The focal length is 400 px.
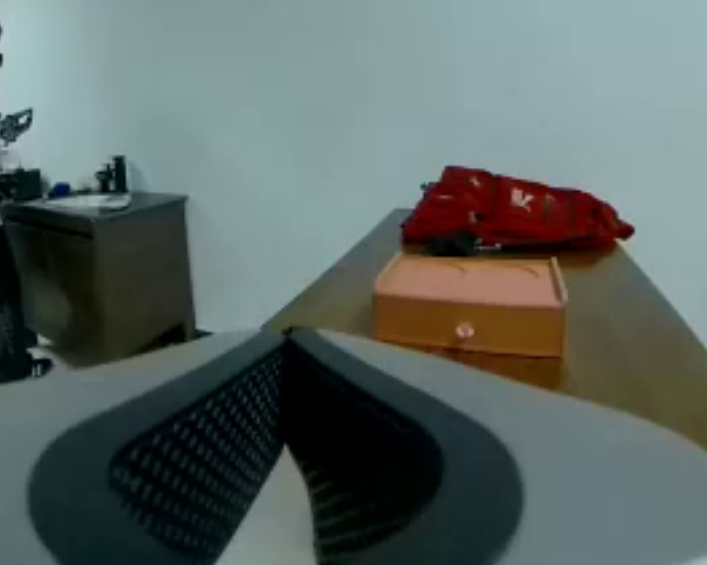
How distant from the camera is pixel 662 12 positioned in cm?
88.4

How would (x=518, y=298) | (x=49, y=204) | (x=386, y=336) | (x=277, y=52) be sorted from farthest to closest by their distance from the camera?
(x=49, y=204), (x=277, y=52), (x=386, y=336), (x=518, y=298)

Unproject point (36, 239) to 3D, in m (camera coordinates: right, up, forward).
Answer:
(-1.351, 0.097, 1.450)

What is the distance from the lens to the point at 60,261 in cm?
141.5

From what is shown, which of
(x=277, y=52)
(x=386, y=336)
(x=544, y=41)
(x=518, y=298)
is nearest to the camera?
(x=518, y=298)

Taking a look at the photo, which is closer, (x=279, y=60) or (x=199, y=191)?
(x=279, y=60)

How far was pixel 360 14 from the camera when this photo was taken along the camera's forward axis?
114.5cm

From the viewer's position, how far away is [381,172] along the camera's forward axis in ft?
4.371

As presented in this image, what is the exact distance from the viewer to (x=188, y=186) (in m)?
1.626

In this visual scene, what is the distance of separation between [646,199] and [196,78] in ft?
5.551

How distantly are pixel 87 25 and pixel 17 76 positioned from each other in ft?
2.874

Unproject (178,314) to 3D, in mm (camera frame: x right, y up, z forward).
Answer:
(-768, -173, 1754)

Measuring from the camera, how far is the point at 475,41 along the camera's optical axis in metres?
1.082

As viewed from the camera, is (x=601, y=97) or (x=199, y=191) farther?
(x=199, y=191)

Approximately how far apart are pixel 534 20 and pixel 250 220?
4.093ft

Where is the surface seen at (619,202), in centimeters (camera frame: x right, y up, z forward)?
(81.5, 19.4, 113.9)

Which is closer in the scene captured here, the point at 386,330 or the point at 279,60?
the point at 386,330

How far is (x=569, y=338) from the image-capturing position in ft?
1.808

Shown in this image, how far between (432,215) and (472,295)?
0.473 m

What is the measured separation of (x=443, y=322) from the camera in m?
0.553

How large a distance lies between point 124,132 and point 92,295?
2.728ft

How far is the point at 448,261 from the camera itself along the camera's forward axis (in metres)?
0.661

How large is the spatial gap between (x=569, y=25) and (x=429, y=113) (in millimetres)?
512
